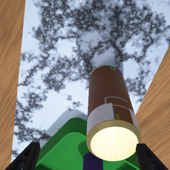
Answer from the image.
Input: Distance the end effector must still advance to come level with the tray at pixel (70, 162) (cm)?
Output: 14.2 cm
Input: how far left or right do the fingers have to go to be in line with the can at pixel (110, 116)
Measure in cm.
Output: 2.0 cm right
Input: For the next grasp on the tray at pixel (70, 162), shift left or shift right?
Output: left
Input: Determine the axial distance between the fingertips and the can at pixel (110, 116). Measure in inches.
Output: 1.2 in
